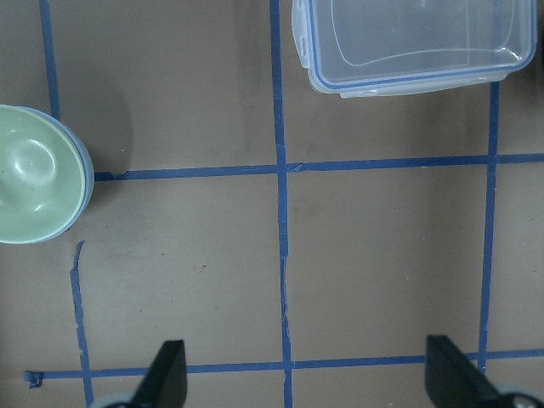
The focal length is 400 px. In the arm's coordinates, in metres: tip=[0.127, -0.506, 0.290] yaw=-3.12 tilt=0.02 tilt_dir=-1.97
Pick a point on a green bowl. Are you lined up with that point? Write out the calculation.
Green bowl: at (42, 169)
Spot straight below the gripper: (282, 231)
Offset right in the image ≈ -0.261 m
Offset up in the image ≈ 0.077 m
Image right, in the arm's axes = (cos(yaw), sin(yaw)) = (cos(-3.12), sin(-3.12)) = (-1.000, -0.022)
Image up, in the arm's axes = (-sin(yaw), cos(yaw)) = (0.022, -1.000)
Move = offset right * image right + offset up * image up = -0.261 * (-1.000, -0.022) + 0.077 * (0.022, -1.000) = (0.263, -0.071) m
Goal = tip + move = (0.127, -0.506) + (0.263, -0.071) = (0.390, -0.577) m
Distance to move = sqrt(0.263^2 + (-0.071)^2) = 0.272 m
Lined up (within 0.02 m)? 0.272 >= 0.02, so no
